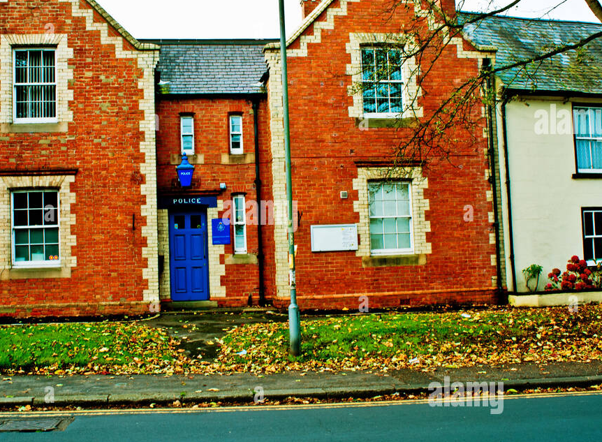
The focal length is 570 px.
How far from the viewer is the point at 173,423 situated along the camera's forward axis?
7130 mm

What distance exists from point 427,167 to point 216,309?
24.6 feet

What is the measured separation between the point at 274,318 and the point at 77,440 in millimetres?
8913

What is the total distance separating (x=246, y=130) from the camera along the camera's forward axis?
59.4 feet

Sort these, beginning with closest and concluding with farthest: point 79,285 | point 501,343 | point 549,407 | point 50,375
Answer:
point 549,407 → point 50,375 → point 501,343 → point 79,285

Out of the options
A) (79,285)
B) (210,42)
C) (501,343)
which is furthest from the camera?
(210,42)

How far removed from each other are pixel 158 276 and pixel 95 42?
6841 mm

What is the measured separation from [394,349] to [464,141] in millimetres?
8677

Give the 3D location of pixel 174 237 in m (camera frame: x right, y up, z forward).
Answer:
(-3.91, -0.52, 17.40)

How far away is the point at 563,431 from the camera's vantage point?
6.59 meters

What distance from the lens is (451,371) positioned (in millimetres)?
10091

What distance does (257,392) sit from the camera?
8.65 metres

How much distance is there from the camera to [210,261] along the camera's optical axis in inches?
688

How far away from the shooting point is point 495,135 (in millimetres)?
18308

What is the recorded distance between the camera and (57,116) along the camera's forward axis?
15.7 meters

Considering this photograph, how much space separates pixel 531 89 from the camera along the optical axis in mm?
18518

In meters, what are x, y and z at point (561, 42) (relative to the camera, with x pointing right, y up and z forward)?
(9.62, 6.60, 22.30)

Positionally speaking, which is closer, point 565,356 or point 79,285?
point 565,356

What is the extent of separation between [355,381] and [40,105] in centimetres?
1207

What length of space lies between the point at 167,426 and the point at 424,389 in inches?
159

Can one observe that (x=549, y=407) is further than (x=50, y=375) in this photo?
No

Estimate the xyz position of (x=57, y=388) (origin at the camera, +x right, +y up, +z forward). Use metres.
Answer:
(-3.90, -2.69, 8.82)
